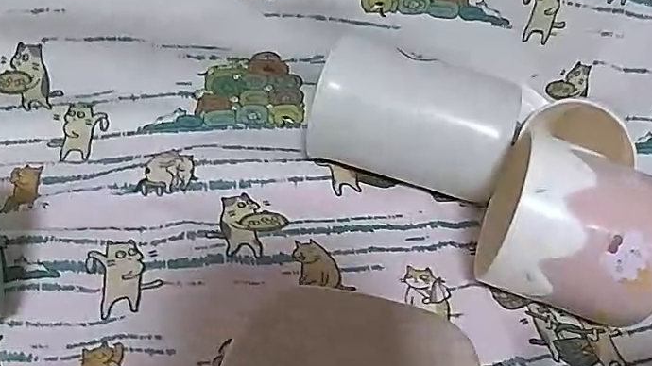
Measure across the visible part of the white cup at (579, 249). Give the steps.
Physical size ≈ 7.7 cm
Edge pixels: (559, 308), (611, 160)
Size in pixels = sqrt((611 - 559)^2 + (308 - 160)^2) = 157 px
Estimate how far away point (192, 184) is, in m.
0.327
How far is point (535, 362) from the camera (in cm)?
28.2
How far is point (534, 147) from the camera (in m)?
0.266
